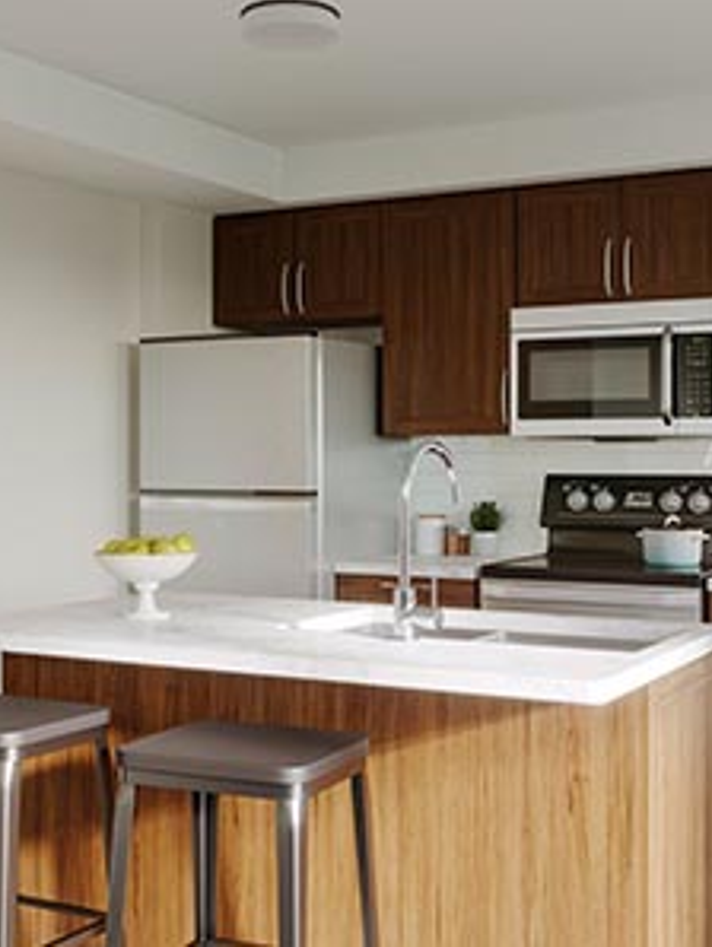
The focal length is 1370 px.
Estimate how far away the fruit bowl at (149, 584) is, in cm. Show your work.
Endpoints: (97, 558), (197, 558)
Real size ≈ 23.8 cm
Size in the image = 197 − 97 = 100 px
Depth = focal length × real size / size in the image = 1370 × 23.8 / 100 = 326.1 cm
